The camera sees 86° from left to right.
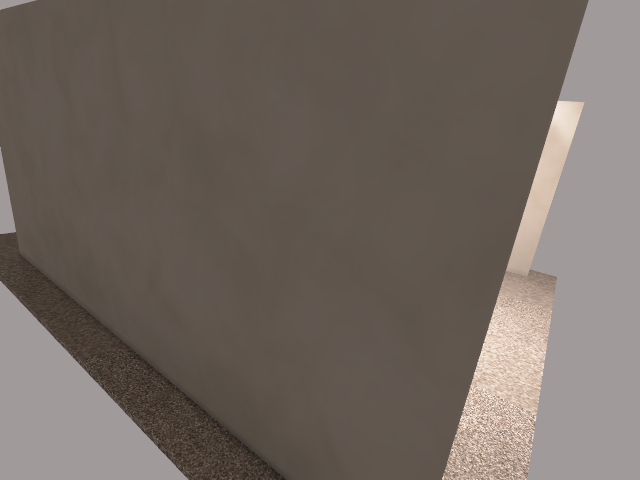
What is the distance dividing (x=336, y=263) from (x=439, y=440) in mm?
611

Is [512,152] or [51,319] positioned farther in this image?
[51,319]

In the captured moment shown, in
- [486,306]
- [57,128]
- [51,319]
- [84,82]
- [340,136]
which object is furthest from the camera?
[51,319]

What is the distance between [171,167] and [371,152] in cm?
100.6

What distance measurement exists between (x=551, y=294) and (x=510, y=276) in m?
0.478

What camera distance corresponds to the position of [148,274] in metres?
1.886

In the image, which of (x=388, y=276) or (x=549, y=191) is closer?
(x=388, y=276)

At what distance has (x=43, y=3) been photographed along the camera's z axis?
1969 mm

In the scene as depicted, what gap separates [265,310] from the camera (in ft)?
4.509

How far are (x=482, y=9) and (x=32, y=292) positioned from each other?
3402 mm

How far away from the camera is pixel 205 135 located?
137.4 centimetres

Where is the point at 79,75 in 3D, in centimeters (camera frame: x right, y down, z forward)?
(-131.9, -90.2, 189.0)

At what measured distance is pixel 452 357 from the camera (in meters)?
0.952

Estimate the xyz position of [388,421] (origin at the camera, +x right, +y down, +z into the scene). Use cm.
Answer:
(22.4, 59.4, 112.7)

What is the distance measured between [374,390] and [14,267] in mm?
3491

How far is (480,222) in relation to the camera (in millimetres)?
840

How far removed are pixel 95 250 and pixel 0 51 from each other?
1722mm

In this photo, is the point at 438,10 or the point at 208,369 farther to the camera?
the point at 208,369

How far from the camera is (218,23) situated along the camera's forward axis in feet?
3.977

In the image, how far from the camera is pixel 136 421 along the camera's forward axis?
1.750 metres

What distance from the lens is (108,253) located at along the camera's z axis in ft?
7.004

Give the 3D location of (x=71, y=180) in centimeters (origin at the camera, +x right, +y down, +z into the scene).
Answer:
(-161.8, -38.7, 224.2)

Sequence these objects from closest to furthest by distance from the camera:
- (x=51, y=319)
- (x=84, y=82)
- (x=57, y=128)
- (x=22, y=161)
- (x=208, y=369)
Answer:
(x=208, y=369) < (x=84, y=82) < (x=57, y=128) < (x=51, y=319) < (x=22, y=161)
